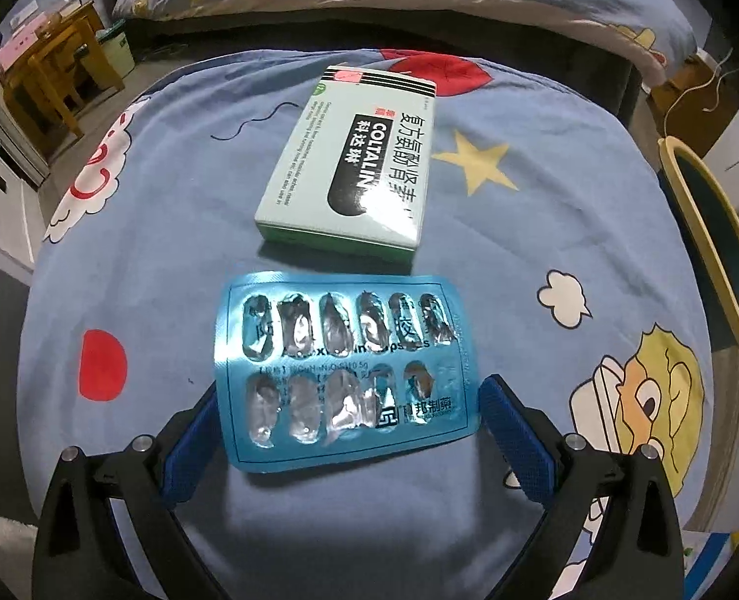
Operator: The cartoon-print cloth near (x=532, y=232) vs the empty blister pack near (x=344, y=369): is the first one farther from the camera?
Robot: yes
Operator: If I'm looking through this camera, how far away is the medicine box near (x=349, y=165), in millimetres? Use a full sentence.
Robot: The medicine box near (x=349, y=165) sits 125 millimetres from the camera.
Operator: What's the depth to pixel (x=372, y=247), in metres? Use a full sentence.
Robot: The estimated depth of pixel (x=372, y=247) from the camera is 0.118 metres.
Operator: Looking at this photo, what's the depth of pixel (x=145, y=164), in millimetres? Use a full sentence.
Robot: From the viewpoint of this photo, pixel (x=145, y=164) is 147 millimetres away.
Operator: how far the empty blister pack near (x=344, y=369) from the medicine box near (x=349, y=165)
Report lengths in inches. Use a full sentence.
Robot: Measured in 3D, the distance from the empty blister pack near (x=344, y=369) to the medicine box near (x=349, y=165) is 3.4 inches.
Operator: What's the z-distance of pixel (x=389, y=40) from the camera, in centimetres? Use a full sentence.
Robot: Pixel (x=389, y=40) sits 21.8 centimetres from the camera.
